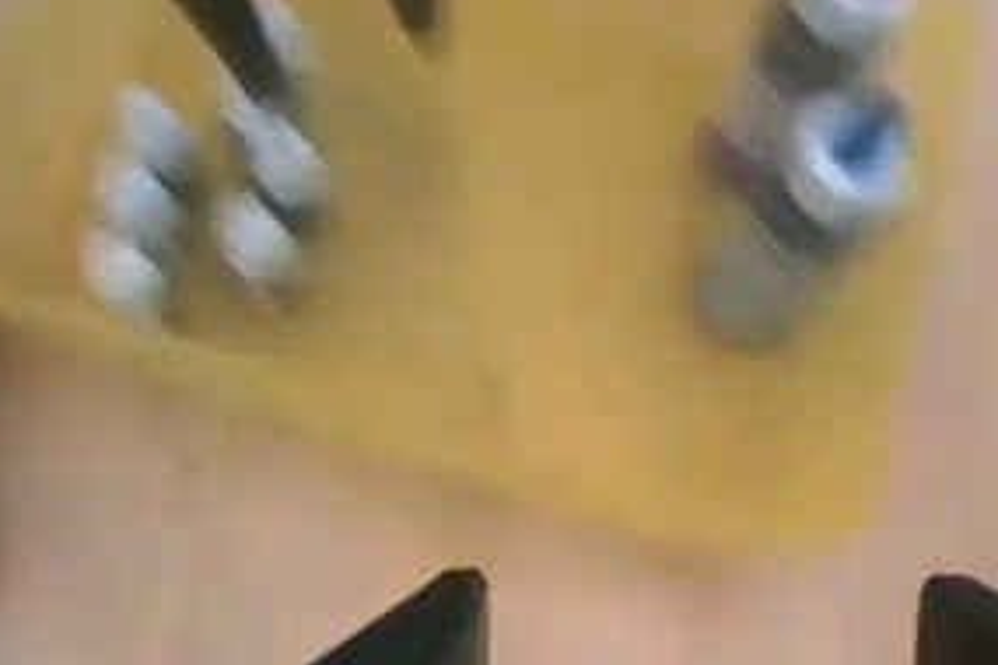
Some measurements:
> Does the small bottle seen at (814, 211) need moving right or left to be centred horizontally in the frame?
left
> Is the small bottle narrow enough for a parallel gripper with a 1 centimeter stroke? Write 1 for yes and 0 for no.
0
